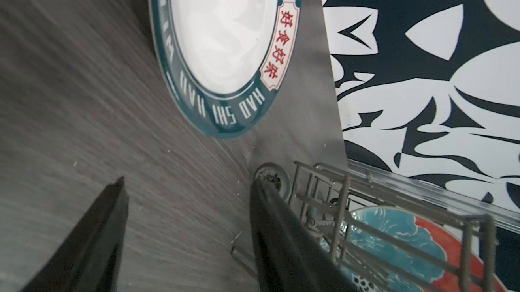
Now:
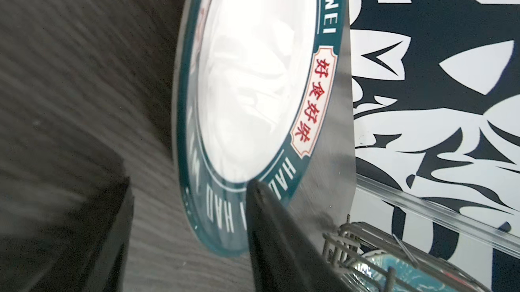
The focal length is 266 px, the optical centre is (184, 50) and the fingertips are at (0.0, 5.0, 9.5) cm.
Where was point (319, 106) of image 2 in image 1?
[286, 50]
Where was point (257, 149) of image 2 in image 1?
[227, 72]
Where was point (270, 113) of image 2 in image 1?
[241, 54]
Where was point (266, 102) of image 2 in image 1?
[237, 46]
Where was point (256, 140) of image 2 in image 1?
[230, 71]
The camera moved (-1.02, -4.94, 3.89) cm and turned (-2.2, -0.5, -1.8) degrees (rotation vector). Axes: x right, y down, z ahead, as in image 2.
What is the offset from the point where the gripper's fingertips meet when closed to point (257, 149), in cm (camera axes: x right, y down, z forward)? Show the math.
Match in image 1: (227, 72)
Lens distortion: small
With the camera's turn undone = (227, 72) rotated by (2.2, 0.5, 1.8) degrees = (229, 63)
Shift in y = 63 − 149 = -86 px
Pixels from centre = 63 − 50 = 13 px
Depth = (focal length × move down − pixels from centre × move ahead) ÷ shift = (266 × (-4.94) − 13 × 3.89) ÷ (-86) = (-1314.04 − 50.57) ÷ (-86) = -1364.61 ÷ (-86) = 15.9 cm
Right of the camera ≈ 4.4 cm
Down from the camera ≈ 5.6 cm
From the fingertips = (right, down, depth) − fingertips = (4.4, 5.6, 15.9) − (0.0, 5.0, 9.5) = (4.4, 0.6, 6.4) cm
Between the fingers? no
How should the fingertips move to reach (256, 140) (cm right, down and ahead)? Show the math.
Match in image 1: (230, 71)
Lens distortion: small
With the camera's turn undone = (230, 71) rotated by (2.2, 0.5, 1.8) degrees = (232, 62)
Shift in y = 62 − 140 = -78 px
Pixels from centre = 62 − 50 = 12 px
Depth = (focal length × move down − pixels from centre × move ahead) ÷ shift = (266 × (-4.94) − 12 × 3.89) ÷ (-78) = (-1314.04 − 46.68) ÷ (-78) = -1360.72 ÷ (-78) = 17.4 cm
Right of the camera ≈ 4.7 cm
Down from the camera ≈ 5.5 cm
From the fingertips = (right, down, depth) − fingertips = (4.7, 5.5, 17.4) − (0.0, 5.0, 9.5) = (4.7, 0.5, 7.9) cm
Between the fingers? no
